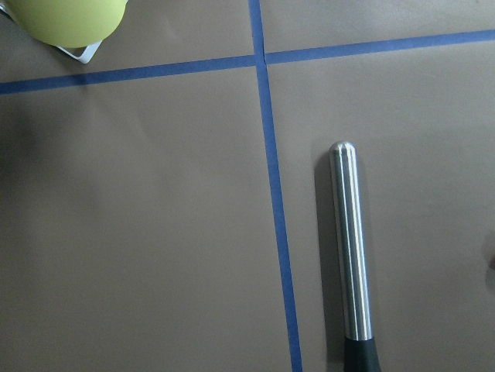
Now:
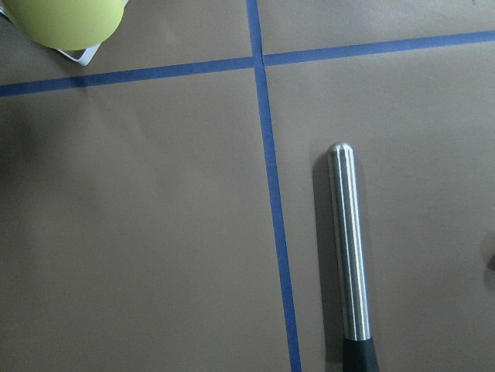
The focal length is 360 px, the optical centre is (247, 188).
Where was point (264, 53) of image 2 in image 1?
[266, 52]
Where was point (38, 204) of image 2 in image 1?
[38, 202]
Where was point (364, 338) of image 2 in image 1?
[366, 338]
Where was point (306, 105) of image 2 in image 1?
[308, 103]
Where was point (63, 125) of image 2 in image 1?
[63, 123]
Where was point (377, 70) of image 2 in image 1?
[379, 68]
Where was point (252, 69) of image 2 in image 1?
[254, 67]
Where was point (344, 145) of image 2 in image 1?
[346, 144]
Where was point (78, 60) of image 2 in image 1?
[79, 57]
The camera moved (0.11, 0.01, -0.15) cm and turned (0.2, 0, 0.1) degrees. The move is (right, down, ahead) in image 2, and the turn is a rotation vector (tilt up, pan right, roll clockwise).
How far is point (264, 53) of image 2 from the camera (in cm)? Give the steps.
In image 1: (266, 52)
Lens distortion: small
With the camera's turn undone = (266, 52) rotated by (-0.2, 0, -0.1) degrees = (266, 53)
Parallax in x = 266 - 264 = 2 px, too small to triangulate
Depth ≈ 32.3 cm
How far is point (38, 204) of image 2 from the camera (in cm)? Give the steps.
In image 1: (38, 202)
Lens distortion: small
With the camera's turn undone = (38, 202) rotated by (-0.2, 0, -0.1) degrees = (38, 204)
Parallax in x = 38 - 38 = 0 px, too small to triangulate
Depth ≈ 31.8 cm
